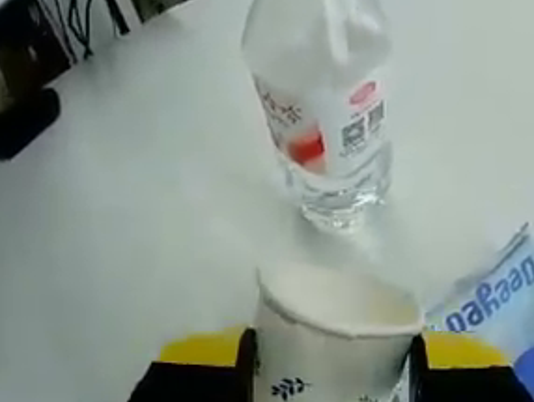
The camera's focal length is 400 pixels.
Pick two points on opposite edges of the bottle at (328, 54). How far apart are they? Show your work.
Real size ~ 5.5 cm
Edges: (254, 79), (387, 35)
Size in the image = sqrt((387 - 254)**2 + (79 - 35)**2) = 140 px
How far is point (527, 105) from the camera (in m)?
0.277
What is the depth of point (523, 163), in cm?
24.4
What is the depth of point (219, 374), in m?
0.077
